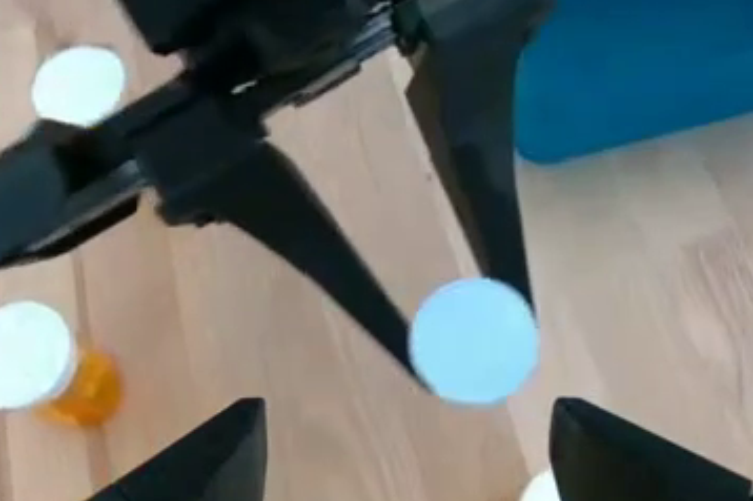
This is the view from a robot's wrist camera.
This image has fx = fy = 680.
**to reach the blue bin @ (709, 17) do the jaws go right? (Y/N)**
Y

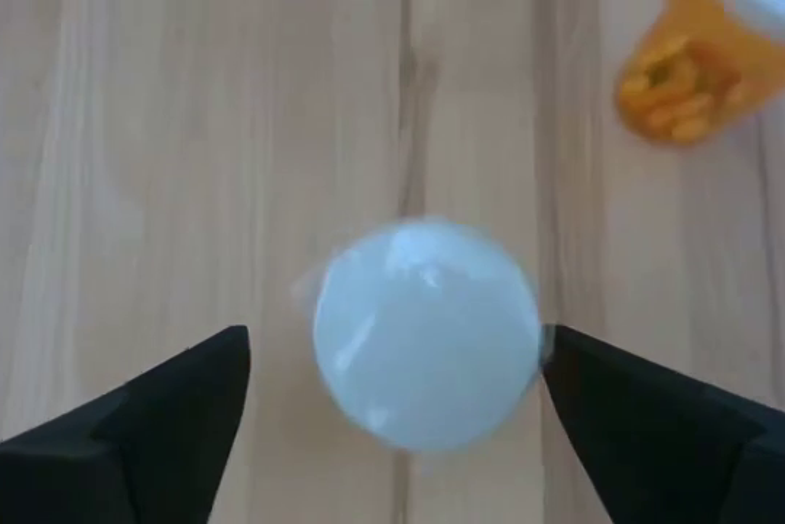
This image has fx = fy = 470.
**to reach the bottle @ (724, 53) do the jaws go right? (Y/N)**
Y

